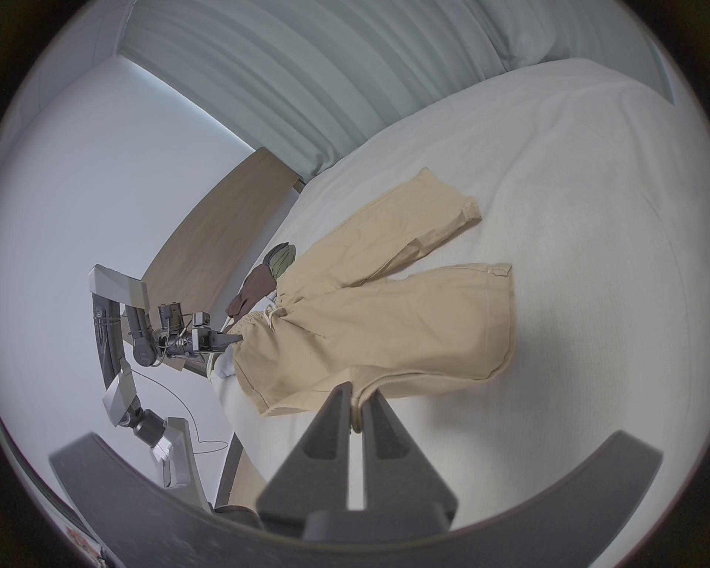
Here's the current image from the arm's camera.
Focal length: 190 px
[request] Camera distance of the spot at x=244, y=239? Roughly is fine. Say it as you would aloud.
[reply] One thousand forty-three millimetres
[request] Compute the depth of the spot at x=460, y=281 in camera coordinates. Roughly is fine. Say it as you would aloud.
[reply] One hundred eighty-six millimetres
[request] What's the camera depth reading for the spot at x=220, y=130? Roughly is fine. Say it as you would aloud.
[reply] One thousand three millimetres
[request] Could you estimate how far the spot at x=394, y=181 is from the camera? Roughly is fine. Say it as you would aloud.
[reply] Four hundred thirty-six millimetres
